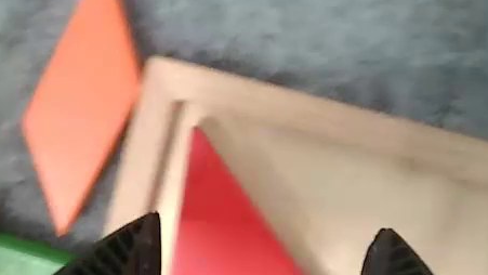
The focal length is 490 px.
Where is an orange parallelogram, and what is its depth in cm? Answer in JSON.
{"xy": [82, 101], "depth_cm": 13.5}
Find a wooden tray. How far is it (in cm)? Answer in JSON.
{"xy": [276, 106], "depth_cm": 13.0}
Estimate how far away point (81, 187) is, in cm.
13.8
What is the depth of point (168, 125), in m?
0.135
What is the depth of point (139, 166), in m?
0.137
